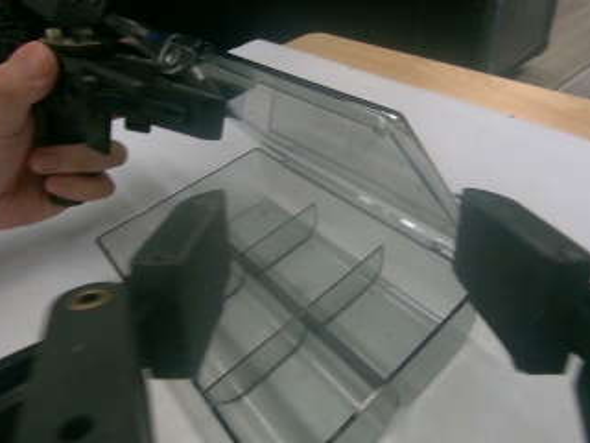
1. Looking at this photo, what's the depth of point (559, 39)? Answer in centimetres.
around 194.7 centimetres
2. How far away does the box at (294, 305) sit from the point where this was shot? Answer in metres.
around 0.232 metres
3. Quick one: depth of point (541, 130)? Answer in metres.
around 0.320 metres
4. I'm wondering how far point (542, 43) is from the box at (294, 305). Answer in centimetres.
around 204.5 centimetres
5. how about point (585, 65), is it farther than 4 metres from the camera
no
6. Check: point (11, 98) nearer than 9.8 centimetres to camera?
no
